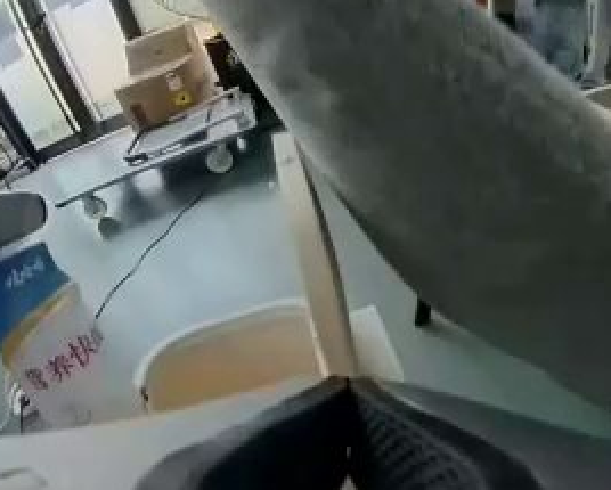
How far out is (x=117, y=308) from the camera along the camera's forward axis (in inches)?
46.05

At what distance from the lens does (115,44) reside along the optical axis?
253.5cm

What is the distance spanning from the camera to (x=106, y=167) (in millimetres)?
2323

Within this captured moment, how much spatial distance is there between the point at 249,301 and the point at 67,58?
304.9 centimetres

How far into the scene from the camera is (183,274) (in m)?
1.216

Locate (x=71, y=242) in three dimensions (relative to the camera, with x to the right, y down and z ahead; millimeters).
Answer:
(-1226, 10, 1668)

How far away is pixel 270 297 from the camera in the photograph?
104.3 cm

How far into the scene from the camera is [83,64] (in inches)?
102.52

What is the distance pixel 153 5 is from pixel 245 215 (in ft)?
7.516

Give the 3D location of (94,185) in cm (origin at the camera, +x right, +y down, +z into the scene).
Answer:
(-105.8, -27.4, 159.7)

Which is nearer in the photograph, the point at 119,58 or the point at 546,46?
the point at 546,46

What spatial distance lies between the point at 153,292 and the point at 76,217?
1.116 meters

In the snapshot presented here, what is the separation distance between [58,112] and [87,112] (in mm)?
316

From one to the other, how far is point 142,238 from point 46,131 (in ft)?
8.402

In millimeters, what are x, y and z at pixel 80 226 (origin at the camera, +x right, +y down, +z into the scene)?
(-1244, -78, 1770)

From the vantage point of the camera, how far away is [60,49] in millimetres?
2454

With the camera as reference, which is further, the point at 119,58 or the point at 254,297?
the point at 119,58

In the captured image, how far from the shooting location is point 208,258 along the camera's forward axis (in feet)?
4.078

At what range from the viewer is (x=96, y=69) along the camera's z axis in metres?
2.657

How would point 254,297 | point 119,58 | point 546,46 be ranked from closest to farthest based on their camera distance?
point 254,297, point 546,46, point 119,58

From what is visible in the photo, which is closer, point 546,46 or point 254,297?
point 254,297

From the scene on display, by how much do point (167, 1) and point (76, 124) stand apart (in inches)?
59.24

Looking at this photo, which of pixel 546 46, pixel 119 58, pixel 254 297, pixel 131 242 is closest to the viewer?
pixel 254 297
